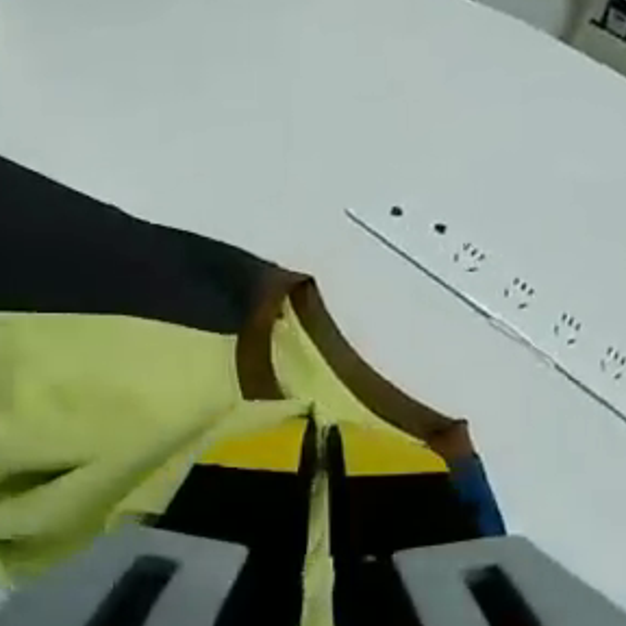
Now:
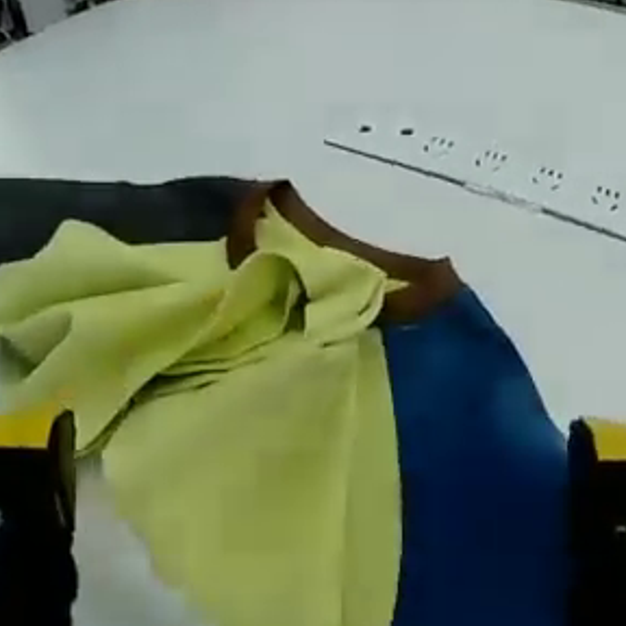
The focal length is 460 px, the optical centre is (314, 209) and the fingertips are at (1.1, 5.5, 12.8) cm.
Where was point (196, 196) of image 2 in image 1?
[203, 264]
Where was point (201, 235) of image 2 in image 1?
[204, 323]
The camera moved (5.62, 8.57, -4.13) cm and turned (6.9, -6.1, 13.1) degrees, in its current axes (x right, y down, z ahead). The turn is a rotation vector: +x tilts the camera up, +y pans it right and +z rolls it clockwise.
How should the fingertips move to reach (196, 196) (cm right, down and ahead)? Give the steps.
Match in image 1: (203, 264)
Lens distortion: small
With the camera's turn undone = (203, 264) rotated by (-6.9, 6.1, -13.1) degrees = (273, 338)
Shift in y = 338 - 196 = 142 px
Pixels from centre = 338 - 209 = 129 px
Depth = (focal length × move down - pixels from centre × move ahead) / shift = (460 × 8.57 - 129 × (-4.13)) / 142 = (3942.2 - (-532.77)) / 142 = 4474.97 / 142 = 31.5 cm
Right of the camera ≈ -8.3 cm
Down from the camera ≈ -0.9 cm
Offset = (right, down, depth) - fingertips = (-8.3, -0.9, 31.5) - (1.1, 5.5, 12.8) = (-9.4, -6.4, 18.7) cm
Between the fingers? no
